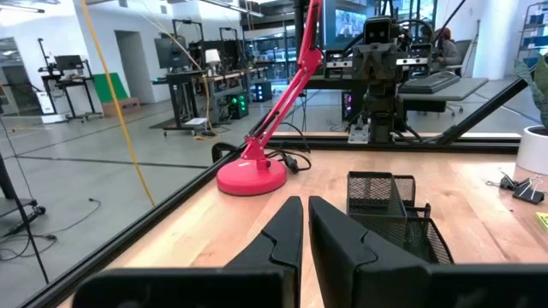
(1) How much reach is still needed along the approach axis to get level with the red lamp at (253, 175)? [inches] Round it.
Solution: Around 16 inches forward.
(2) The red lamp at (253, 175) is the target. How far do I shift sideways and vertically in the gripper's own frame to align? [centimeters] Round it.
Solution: Move 6 centimeters left and 17 centimeters down.
